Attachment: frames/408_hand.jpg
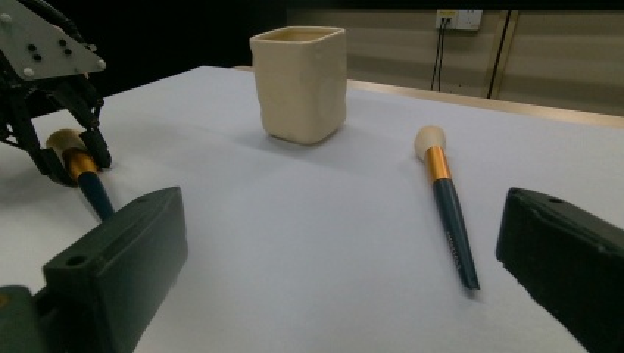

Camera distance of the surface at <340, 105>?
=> Close to 35.6 cm.
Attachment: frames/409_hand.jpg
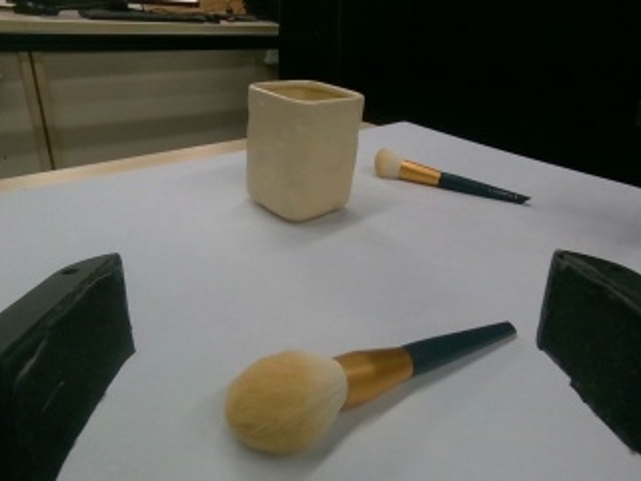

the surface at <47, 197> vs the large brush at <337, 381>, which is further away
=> The farther one is the surface at <47, 197>.
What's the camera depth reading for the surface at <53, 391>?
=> That's 6.4 cm.
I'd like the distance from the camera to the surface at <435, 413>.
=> 22.5 cm or so.
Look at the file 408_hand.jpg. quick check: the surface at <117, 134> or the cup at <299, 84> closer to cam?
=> Pretty sure it's the cup at <299, 84>.
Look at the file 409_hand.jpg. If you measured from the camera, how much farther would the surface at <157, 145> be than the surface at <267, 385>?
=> My estimate is 146.1 cm.
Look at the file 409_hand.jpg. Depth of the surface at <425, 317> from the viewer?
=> Its depth is about 29.4 cm.
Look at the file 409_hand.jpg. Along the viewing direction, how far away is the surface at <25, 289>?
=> About 27.1 cm from the camera.
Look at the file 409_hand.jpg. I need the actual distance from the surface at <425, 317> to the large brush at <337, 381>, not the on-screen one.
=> 11.5 cm
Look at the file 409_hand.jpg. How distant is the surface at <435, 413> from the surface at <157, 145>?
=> They're about 164.3 cm apart.
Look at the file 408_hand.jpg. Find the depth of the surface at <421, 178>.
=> I'd say 28.7 cm.
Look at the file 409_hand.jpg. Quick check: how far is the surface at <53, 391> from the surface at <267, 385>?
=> I'd say 12.6 cm.
